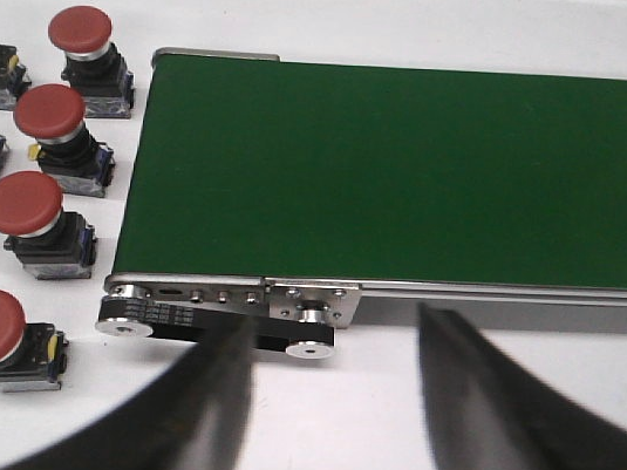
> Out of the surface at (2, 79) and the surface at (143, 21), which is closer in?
surface at (2, 79)
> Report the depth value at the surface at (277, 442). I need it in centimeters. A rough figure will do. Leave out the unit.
33
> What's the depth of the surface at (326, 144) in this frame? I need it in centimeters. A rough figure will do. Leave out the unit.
34
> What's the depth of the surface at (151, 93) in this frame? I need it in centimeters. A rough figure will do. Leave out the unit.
35
